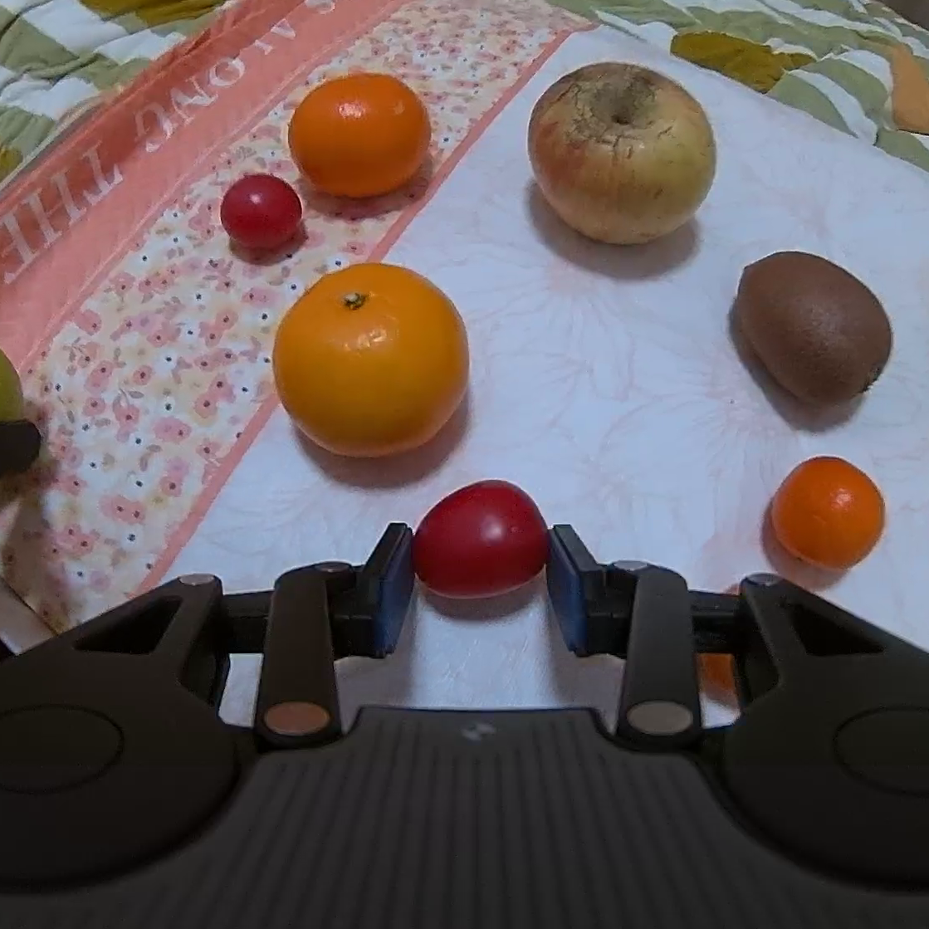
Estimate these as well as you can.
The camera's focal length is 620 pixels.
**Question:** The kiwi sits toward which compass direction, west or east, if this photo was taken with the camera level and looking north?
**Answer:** east

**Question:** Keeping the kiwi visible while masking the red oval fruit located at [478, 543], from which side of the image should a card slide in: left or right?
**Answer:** left

